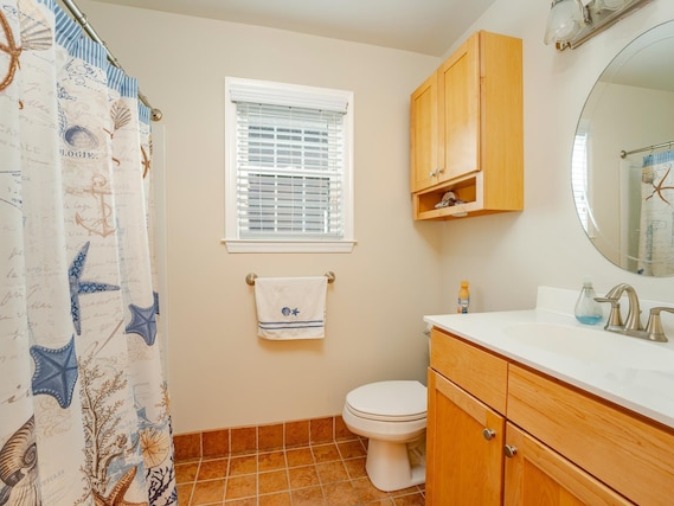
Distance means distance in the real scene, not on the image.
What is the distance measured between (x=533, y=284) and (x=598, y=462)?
86 cm

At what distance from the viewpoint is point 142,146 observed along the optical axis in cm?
127

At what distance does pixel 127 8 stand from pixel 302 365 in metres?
2.14

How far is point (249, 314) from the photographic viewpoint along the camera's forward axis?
1691 millimetres

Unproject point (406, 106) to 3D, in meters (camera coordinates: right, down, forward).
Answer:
(0.44, -0.93, 1.89)

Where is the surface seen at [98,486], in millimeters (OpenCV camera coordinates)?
(-692, 676, 841)

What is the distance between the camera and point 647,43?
3.16ft

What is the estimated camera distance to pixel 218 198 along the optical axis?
5.34 ft

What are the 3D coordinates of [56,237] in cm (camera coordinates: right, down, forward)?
(-67, -4, 69)

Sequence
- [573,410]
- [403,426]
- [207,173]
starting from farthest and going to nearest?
[207,173]
[403,426]
[573,410]

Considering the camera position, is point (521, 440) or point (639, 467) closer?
point (639, 467)

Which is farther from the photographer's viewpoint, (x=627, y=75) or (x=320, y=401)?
(x=320, y=401)

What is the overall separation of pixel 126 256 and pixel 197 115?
0.92 metres

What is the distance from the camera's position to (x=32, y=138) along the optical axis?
67 centimetres

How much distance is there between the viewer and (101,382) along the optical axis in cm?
87

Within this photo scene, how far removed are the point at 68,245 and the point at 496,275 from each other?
68.1 inches

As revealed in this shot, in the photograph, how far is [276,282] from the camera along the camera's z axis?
1665 mm

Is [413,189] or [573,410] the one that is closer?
[573,410]

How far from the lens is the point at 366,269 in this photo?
1841 millimetres

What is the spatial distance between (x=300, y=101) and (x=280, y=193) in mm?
541

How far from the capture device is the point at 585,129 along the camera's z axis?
1.12 m

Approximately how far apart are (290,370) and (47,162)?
146 centimetres

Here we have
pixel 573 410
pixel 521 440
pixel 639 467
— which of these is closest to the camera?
pixel 639 467
